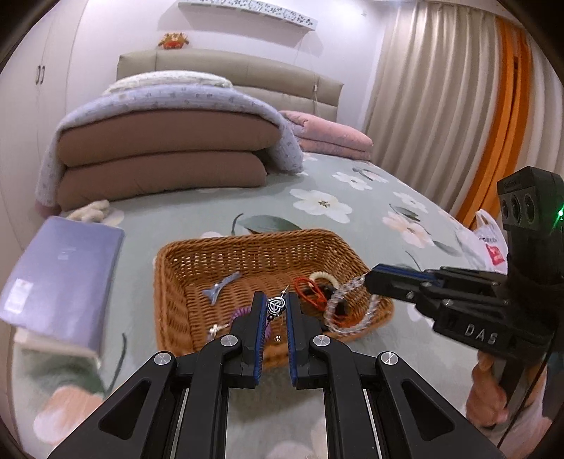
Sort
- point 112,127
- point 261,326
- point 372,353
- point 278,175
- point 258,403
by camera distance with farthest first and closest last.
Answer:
1. point 278,175
2. point 112,127
3. point 372,353
4. point 258,403
5. point 261,326

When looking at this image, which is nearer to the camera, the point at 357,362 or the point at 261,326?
the point at 357,362

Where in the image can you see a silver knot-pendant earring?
[276,305]

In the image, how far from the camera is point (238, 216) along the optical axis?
49.2 centimetres

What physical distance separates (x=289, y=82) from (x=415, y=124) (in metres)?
1.18

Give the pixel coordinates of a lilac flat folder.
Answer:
(60, 275)

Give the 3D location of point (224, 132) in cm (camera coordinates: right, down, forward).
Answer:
(-14.4, -29.2, 52.3)

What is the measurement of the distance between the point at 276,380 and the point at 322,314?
0.341 feet

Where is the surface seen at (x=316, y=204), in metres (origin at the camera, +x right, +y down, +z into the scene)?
(0.114, -0.109, 0.631)

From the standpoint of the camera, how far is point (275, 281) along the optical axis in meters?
0.33

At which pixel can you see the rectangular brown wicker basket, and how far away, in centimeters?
(197,261), 30.1 centimeters

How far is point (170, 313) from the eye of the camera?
20.7 cm

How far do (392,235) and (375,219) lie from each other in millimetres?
89

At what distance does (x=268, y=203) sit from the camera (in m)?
0.58

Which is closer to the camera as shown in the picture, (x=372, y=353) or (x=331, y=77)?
(x=372, y=353)

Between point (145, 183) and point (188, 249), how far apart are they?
0.32m

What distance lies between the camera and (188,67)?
1066mm

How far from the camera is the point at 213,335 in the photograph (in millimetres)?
234

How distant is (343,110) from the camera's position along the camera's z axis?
198.9 centimetres

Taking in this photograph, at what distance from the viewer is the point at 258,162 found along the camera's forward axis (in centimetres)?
63.0
